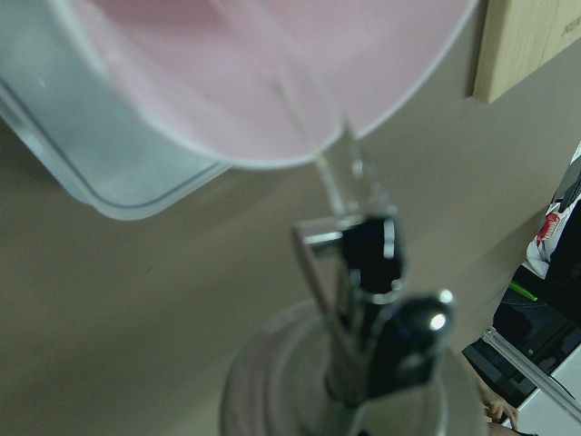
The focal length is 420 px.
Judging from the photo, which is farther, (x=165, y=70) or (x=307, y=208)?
(x=307, y=208)

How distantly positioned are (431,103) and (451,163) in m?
0.105

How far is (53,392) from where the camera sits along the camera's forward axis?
0.268 meters

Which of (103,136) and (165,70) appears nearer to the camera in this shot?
(165,70)

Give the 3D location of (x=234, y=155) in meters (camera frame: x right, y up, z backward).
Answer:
(-0.009, 0.010, -0.069)

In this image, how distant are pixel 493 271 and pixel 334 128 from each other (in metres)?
0.830

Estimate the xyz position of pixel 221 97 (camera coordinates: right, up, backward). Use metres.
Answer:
(-0.015, 0.025, -0.088)

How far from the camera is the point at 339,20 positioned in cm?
9.7

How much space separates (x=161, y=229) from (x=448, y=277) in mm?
524

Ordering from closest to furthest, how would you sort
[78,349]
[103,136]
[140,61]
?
[140,61] < [103,136] < [78,349]

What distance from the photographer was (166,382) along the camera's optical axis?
1.127 feet

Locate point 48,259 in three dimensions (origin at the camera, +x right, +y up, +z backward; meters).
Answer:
(-0.119, -0.021, -0.206)

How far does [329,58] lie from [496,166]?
17.93 inches

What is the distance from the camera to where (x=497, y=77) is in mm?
328

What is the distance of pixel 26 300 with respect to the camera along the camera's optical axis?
0.699 ft

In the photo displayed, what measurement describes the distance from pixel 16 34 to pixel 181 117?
3.12 inches

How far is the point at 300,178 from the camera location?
0.285 meters

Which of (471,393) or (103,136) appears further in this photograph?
(471,393)

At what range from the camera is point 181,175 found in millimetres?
175

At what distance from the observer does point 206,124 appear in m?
0.073

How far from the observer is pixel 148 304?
271 millimetres

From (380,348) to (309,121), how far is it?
0.097 metres

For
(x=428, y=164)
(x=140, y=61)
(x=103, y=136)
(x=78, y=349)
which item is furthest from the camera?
(x=428, y=164)
